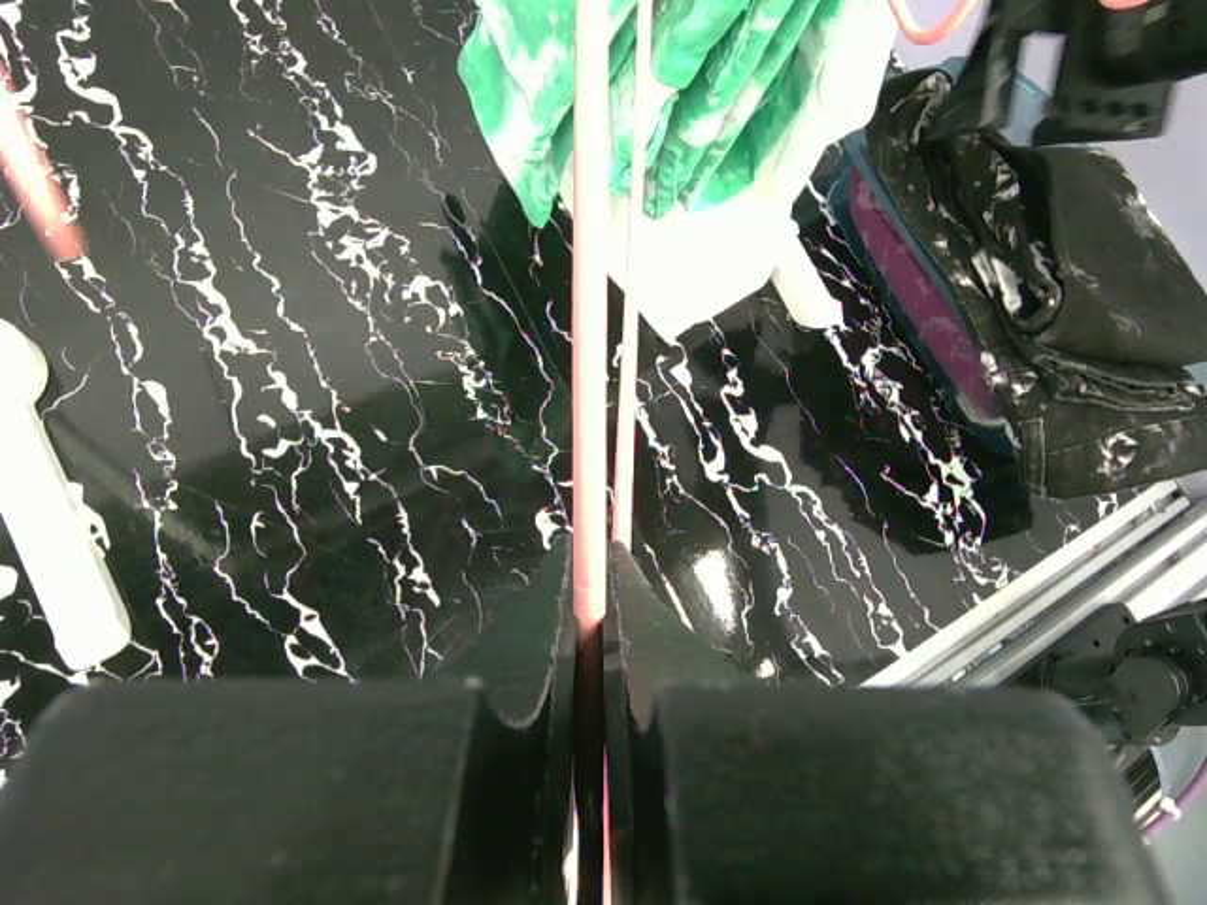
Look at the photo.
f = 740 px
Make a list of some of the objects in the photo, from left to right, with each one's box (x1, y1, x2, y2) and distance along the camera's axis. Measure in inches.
1. white plastic handle: [0, 321, 130, 671]; 15.0 in
2. white plastic handle: [771, 219, 843, 330]; 23.2 in

